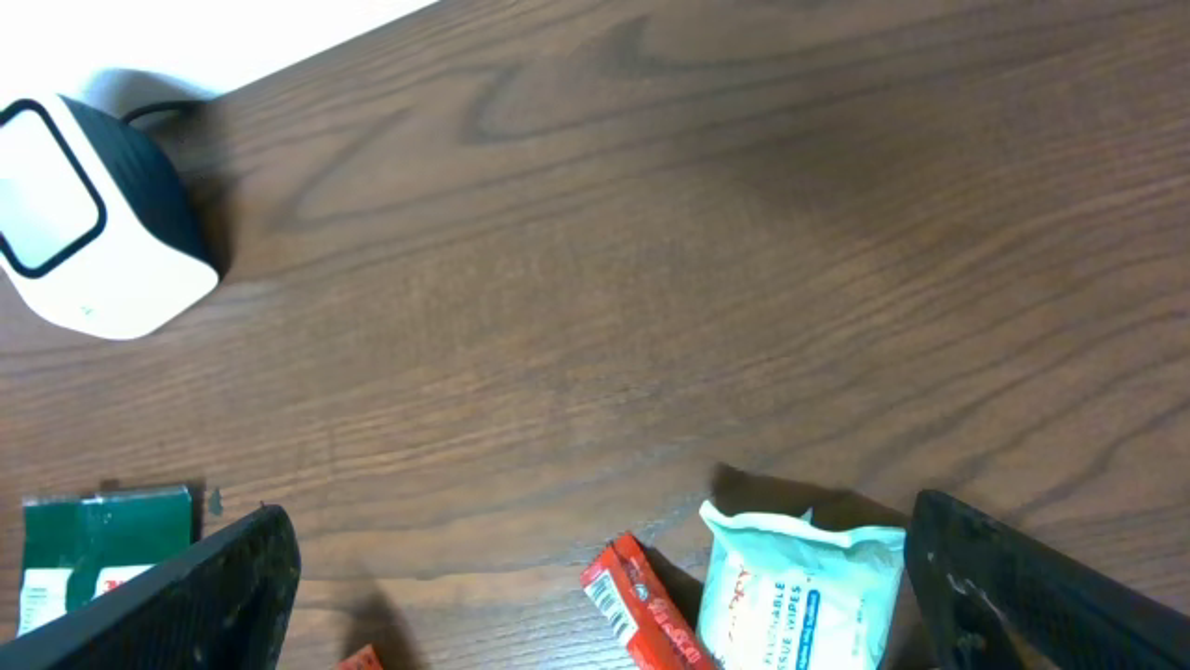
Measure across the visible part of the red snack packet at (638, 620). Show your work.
True span ≈ 2.8 cm
Edges: (615, 635), (670, 601)
Apparent span = √((670 - 615)² + (635 - 601)²) = 65 px
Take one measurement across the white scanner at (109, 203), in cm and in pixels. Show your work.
True span ≈ 13.3 cm
Edges: (109, 116), (109, 337)
Apparent span = 337 - 116 = 221 px
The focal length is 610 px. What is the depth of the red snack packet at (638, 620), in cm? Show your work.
Depth = focal length · true span / apparent span = 610 · 2.8 / 65 = 26.3 cm
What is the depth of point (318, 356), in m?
0.35
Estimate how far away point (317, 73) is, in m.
0.38
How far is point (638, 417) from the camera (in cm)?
29.4
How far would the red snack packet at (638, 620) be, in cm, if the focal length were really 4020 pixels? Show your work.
Depth = focal length · true span / apparent span = 4020 · 2.8 / 65 = 173.2 cm
